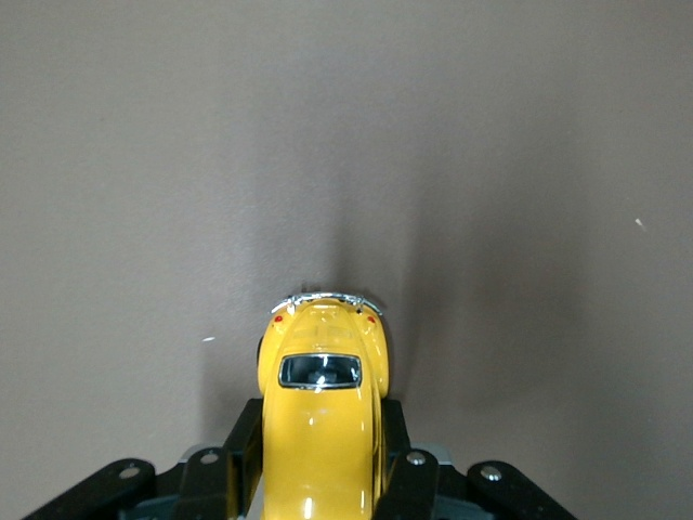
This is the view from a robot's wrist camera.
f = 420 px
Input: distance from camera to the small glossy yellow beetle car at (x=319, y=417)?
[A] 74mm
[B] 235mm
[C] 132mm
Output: [C]
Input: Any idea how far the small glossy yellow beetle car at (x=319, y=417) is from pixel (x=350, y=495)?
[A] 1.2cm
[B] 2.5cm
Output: [B]
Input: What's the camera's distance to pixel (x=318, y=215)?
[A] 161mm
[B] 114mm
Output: [A]
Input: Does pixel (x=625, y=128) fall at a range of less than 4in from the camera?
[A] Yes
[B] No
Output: [B]
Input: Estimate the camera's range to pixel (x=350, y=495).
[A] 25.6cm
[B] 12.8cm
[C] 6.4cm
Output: [B]
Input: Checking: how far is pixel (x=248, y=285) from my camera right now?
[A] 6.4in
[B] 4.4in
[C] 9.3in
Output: [A]
